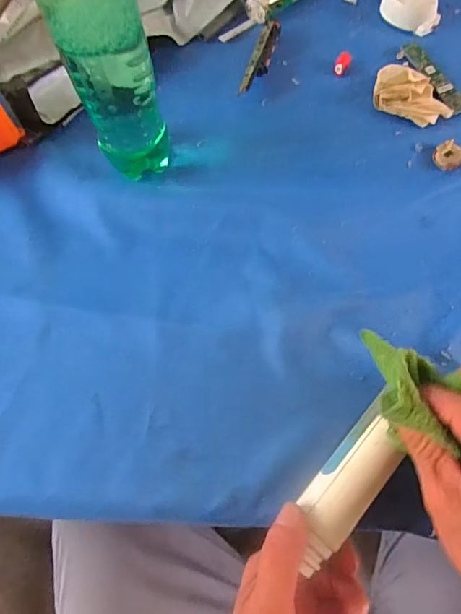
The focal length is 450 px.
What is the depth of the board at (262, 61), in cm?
45.2
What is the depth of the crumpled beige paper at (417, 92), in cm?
42.1
